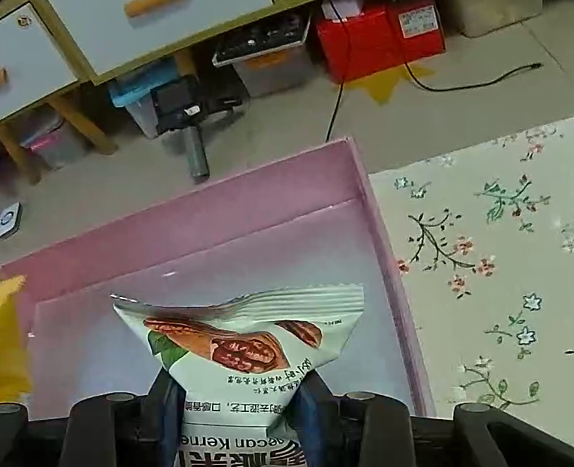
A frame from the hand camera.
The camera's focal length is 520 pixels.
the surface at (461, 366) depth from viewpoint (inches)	9
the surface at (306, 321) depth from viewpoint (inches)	5
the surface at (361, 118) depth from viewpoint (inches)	35
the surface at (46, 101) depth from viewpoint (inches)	37
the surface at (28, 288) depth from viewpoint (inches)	13
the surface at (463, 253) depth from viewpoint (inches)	10
